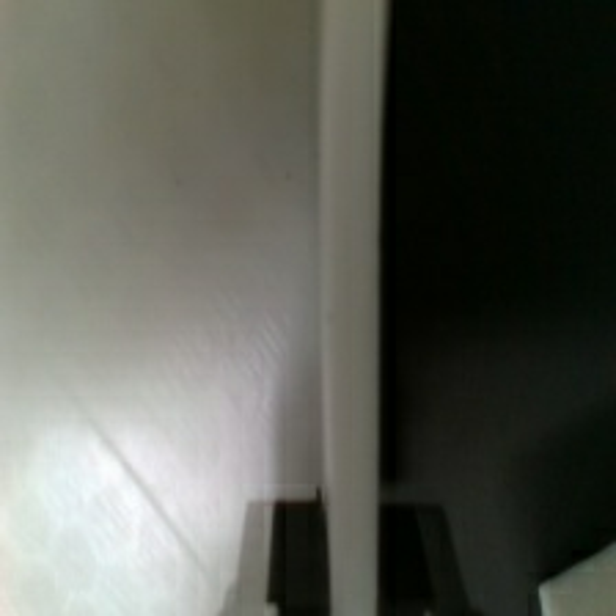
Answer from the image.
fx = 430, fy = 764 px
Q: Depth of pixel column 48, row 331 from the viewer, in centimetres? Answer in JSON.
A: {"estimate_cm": 8.8}
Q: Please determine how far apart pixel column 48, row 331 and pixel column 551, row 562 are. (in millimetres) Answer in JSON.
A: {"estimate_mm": 112}
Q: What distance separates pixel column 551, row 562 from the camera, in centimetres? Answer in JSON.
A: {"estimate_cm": 9.9}
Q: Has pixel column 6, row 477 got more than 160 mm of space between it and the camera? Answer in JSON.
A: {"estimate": false}
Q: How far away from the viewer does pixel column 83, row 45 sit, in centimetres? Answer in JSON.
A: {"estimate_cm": 7.9}
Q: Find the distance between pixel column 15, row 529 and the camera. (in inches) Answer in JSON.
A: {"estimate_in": 3.7}
